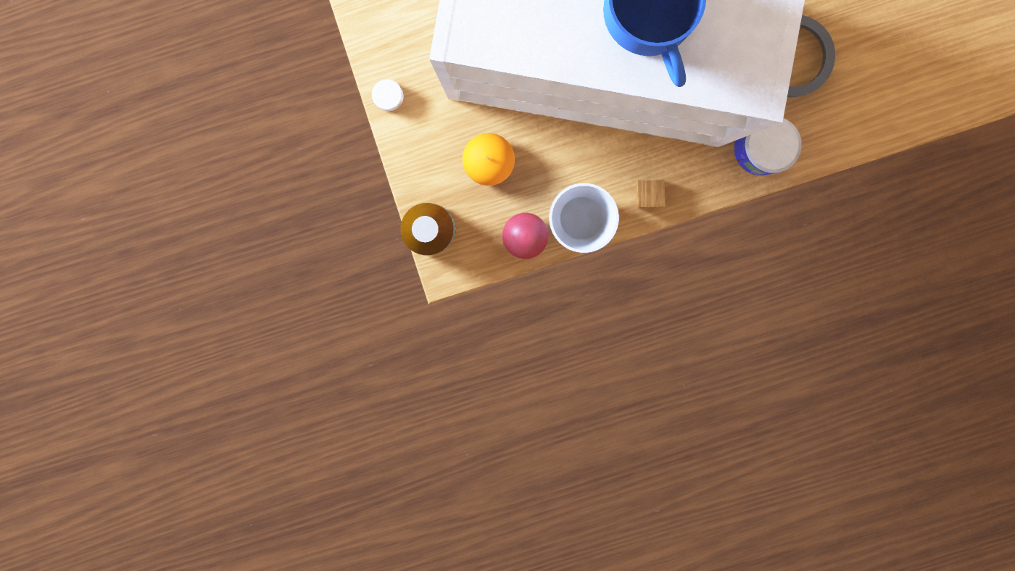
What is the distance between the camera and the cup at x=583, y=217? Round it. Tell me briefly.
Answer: The cup at x=583, y=217 is at a depth of 2.4 m.
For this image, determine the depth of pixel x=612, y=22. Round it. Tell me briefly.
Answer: The depth of pixel x=612, y=22 is 1.8 m.
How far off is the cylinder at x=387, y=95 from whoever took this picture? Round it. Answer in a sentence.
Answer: In this image, the depth of the cylinder at x=387, y=95 is roughly 2.4 m.
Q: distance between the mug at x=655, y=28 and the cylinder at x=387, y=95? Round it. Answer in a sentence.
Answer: distance from the mug at x=655, y=28 to the cylinder at x=387, y=95 is roughly 0.6 m
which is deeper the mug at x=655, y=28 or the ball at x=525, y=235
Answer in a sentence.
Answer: Of the two, the mug at x=655, y=28 and the ball at x=525, y=235, the farther is the ball.
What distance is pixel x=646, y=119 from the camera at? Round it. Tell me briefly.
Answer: Along the camera's viewing axis, pixel x=646, y=119 is 2.2 m out.
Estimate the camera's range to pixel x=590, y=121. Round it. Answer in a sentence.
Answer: From the viewpoint of this photo, pixel x=590, y=121 is 2.4 m away.
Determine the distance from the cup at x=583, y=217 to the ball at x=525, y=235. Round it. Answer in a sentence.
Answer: The vector from the cup at x=583, y=217 to the ball at x=525, y=235 has a length of 0.1 m.
